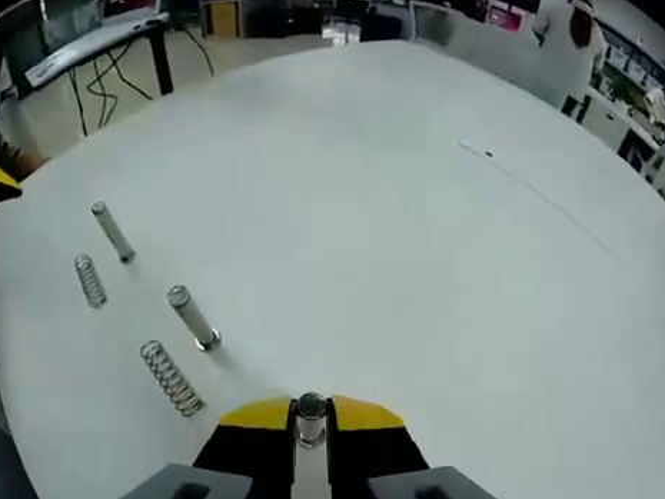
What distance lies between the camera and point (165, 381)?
0.502ft

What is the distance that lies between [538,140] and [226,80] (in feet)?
1.945

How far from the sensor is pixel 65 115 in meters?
1.843

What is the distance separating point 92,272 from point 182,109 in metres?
0.313

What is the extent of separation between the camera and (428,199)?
0.931ft

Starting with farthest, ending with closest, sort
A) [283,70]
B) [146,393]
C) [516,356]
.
[283,70] > [516,356] > [146,393]

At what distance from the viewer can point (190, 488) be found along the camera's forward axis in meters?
0.045

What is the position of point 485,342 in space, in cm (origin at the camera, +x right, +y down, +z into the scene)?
(11.1, 6.3, 18.9)

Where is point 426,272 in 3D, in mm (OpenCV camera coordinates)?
(73, 17, 225)

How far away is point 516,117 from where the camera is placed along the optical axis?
20.09 inches

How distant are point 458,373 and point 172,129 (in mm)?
429

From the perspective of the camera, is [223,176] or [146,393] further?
[223,176]

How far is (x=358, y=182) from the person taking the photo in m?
0.290

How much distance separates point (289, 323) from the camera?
0.189 m

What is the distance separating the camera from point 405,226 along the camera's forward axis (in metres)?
0.256

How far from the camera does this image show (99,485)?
0.099 metres

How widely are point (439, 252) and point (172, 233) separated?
8.83 inches

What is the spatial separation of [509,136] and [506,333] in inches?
15.30

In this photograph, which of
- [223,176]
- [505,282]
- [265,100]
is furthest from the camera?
[265,100]

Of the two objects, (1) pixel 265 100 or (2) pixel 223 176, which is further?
(1) pixel 265 100

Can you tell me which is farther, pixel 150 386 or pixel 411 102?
pixel 411 102

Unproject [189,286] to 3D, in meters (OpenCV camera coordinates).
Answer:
(-0.103, 0.026, 0.200)

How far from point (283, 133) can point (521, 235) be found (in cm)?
29.0
